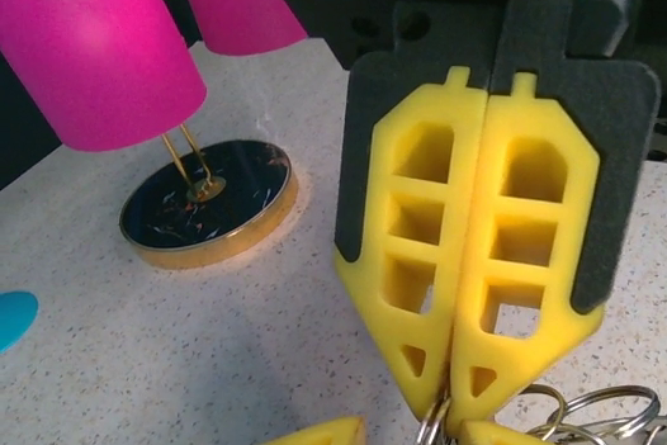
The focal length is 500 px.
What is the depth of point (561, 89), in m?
0.08
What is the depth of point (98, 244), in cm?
43.7
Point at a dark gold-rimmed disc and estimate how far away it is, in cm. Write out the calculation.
Position in the image: (175, 232)
Endpoints: (131, 242), (291, 168)
Apparent size = √((291 − 131)² + (242 − 168)²) = 176 px
Physical size ≈ 14.4 cm
Distance = focal length × physical size ÷ apparent size = 500 × 14.4 ÷ 176 = 40.9 cm
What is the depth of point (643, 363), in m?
0.27
